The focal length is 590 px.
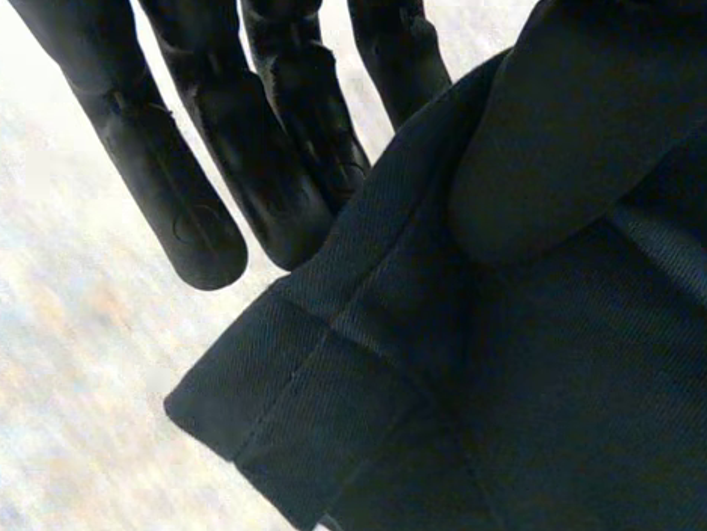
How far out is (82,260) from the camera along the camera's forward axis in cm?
66.0

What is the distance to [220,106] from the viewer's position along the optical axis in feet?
0.45

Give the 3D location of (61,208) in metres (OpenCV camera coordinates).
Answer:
(-0.323, -0.062, 0.659)

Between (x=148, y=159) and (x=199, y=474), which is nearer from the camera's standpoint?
(x=148, y=159)

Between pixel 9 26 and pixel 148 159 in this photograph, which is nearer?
pixel 148 159

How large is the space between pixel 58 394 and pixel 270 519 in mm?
276

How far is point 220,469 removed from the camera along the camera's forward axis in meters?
0.68

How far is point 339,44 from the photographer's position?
758 mm

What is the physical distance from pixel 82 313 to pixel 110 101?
0.59 m

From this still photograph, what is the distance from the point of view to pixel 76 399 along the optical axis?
25.38 inches

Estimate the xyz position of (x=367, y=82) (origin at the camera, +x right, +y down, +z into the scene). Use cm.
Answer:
(1.8, -23.5, 76.3)

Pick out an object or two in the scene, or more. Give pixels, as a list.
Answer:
- hem (302, 391)

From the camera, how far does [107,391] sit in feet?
2.14

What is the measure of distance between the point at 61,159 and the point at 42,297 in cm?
15.5

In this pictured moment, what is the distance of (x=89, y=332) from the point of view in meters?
0.65

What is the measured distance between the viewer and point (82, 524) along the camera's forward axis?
634mm

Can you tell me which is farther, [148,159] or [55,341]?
[55,341]
